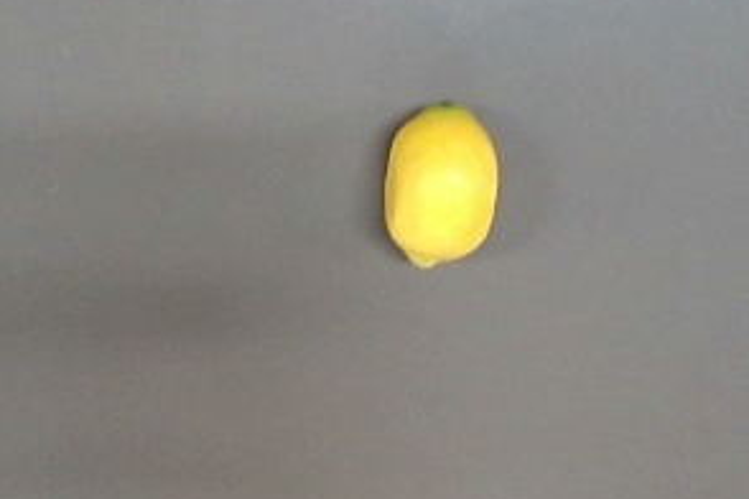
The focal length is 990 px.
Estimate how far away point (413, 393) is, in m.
0.608
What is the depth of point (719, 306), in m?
0.588
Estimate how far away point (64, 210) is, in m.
0.590
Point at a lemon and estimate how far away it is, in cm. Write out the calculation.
Position in the image: (444, 164)
Edge pixels: (442, 103), (442, 260)
Span in the image = 260 − 103 = 157 px
Real span ≈ 8.7 cm
Depth = focal length × real span / span in the image = 990 × 8.7 / 157 = 54.9 cm
